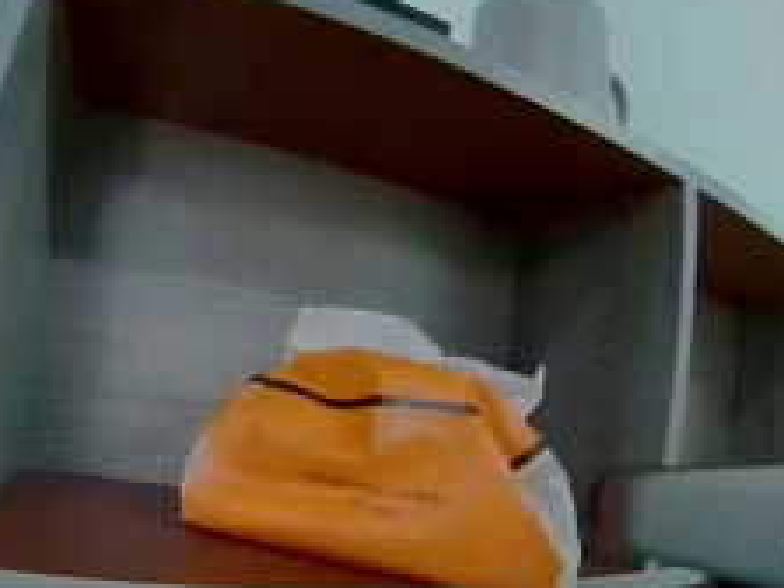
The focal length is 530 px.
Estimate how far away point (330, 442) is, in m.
0.203
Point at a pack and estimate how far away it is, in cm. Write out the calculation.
Position in the image: (372, 477)
Edge pixels: (221, 404), (568, 491)
Size in pixels = √((568 - 221)² + (491 - 404)²) = 358 px
True size ≈ 14.7 cm
Distance = focal length × true size / size in pixels = 530 × 14.7 / 358 = 21.8 cm
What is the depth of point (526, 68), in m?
0.249
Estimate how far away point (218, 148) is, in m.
0.286
